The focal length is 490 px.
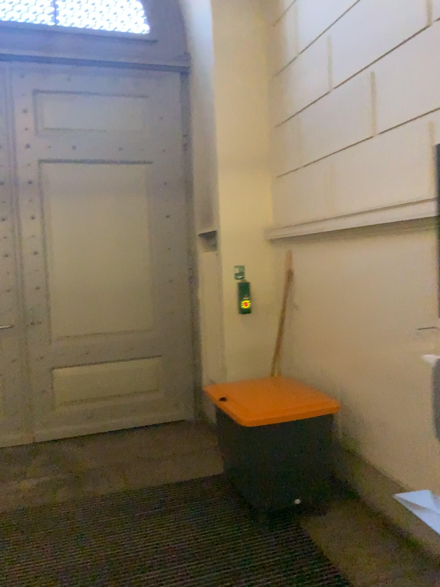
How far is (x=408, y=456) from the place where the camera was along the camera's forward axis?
257 cm

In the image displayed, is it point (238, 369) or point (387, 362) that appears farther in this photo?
point (238, 369)

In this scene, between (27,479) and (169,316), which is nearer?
(27,479)

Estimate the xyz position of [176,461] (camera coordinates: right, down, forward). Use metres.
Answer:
(-0.33, 1.34, 3.78)

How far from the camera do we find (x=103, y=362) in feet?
14.9

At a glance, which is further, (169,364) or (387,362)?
(169,364)

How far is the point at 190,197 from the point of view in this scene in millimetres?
4582

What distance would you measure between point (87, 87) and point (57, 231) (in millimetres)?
1321

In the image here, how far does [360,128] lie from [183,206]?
219 cm

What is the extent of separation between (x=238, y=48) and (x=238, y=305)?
6.84 feet

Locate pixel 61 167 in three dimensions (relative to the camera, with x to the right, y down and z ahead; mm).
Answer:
(-1400, -1066, 4352)

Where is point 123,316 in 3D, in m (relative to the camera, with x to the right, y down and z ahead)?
(-0.89, 0.28, 4.58)

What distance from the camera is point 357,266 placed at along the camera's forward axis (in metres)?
2.92

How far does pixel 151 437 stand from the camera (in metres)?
4.31

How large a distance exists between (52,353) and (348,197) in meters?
2.93

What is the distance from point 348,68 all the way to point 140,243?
97.7 inches

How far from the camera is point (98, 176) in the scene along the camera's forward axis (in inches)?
175

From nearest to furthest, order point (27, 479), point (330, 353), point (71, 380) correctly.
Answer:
point (330, 353)
point (27, 479)
point (71, 380)

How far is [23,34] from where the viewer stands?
4180mm

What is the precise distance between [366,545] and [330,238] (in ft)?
5.98

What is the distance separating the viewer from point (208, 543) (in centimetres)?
269

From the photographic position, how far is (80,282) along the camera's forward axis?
445 cm

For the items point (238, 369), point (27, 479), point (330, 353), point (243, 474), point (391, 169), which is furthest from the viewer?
point (238, 369)
